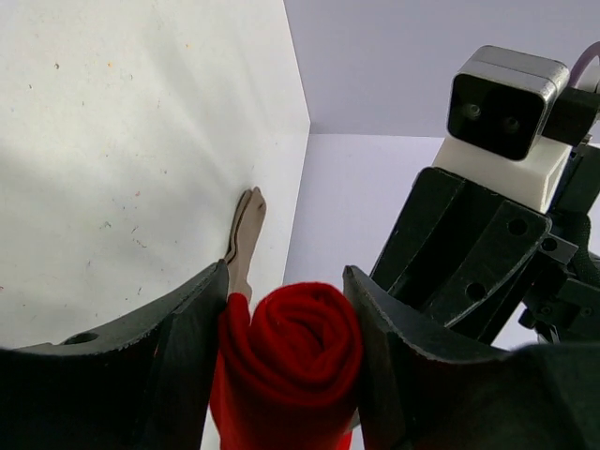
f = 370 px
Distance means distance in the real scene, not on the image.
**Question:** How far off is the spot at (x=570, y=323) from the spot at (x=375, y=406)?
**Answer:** 204 mm

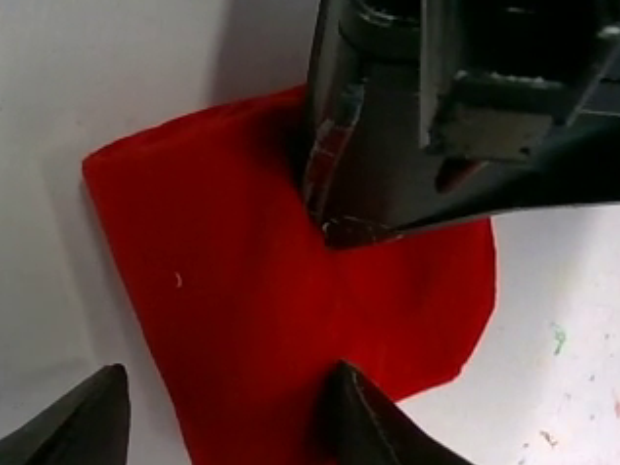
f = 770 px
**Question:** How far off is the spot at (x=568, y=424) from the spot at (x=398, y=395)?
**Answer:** 82 mm

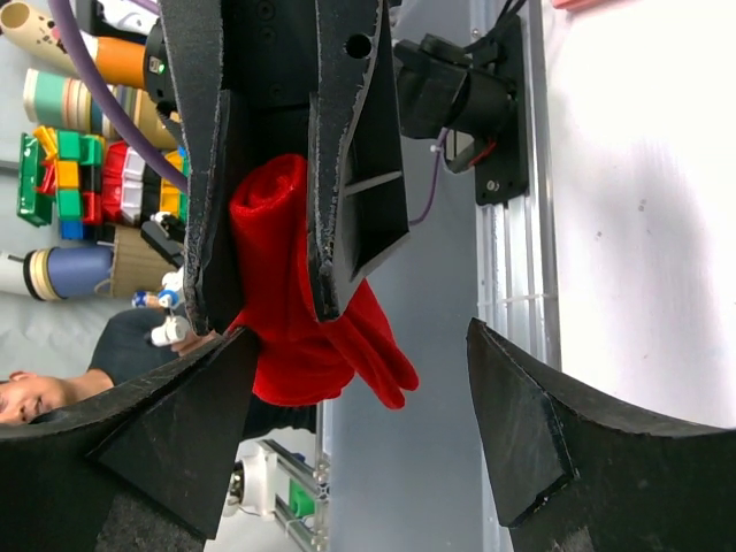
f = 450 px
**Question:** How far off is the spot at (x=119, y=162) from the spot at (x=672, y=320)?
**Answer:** 2260 mm

